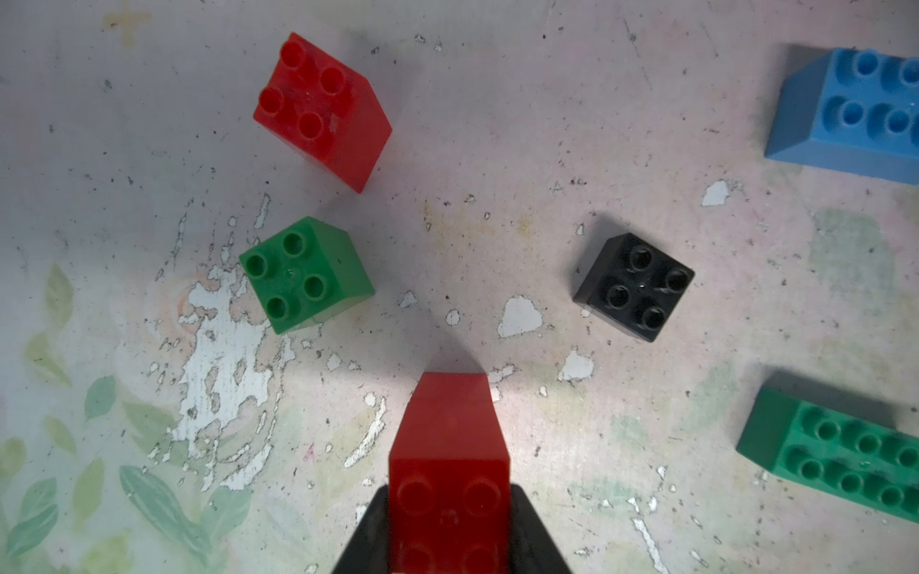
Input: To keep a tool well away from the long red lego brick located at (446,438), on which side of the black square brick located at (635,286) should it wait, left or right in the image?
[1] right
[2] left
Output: 1
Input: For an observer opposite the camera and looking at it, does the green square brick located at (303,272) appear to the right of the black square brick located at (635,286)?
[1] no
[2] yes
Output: 2
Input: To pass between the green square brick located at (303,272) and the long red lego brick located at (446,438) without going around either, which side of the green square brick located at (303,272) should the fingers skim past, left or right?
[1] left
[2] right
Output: 2
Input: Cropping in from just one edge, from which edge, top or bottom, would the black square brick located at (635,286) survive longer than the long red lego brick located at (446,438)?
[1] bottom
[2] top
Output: 1
